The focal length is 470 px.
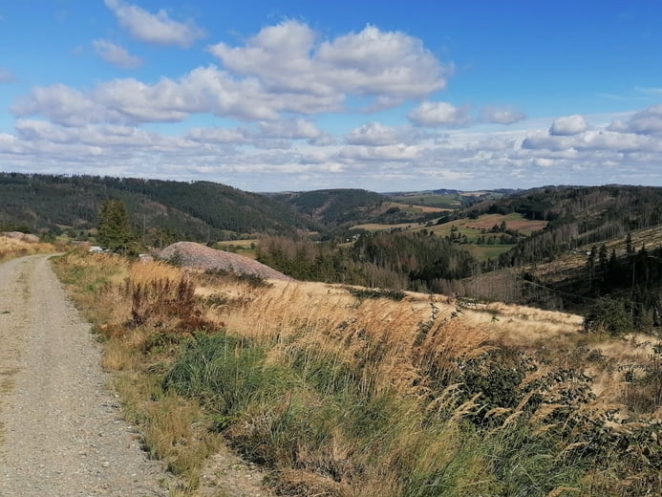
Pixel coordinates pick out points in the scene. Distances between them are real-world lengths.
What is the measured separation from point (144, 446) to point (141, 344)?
4544 millimetres

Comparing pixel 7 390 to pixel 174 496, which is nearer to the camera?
pixel 174 496

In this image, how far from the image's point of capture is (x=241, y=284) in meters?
22.4

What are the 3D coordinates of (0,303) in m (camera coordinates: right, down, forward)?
(-10.31, 1.79, 15.67)

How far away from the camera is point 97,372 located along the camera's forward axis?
8.36 meters

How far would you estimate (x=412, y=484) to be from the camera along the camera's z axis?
3728 mm

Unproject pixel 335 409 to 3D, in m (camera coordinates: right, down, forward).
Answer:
(0.07, 1.91, 5.49)

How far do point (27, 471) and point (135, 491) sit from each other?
1203mm

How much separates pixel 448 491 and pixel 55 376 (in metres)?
7.01

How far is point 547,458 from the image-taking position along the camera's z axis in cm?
415

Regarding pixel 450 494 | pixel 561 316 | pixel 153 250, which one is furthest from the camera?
pixel 153 250

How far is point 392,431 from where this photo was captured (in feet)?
15.8

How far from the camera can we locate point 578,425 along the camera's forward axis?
456 cm

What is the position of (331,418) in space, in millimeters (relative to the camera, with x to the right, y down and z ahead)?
(20, 1936, 5283)

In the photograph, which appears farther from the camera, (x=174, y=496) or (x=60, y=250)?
(x=60, y=250)

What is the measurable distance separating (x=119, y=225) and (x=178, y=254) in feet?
59.1

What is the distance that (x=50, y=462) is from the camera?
196 inches

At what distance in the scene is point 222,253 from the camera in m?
43.7

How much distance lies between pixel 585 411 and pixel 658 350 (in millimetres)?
5255

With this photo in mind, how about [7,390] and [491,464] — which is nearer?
[491,464]

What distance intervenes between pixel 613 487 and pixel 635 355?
46.3 ft

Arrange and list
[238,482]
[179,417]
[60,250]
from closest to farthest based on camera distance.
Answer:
1. [238,482]
2. [179,417]
3. [60,250]

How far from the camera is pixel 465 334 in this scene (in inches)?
257
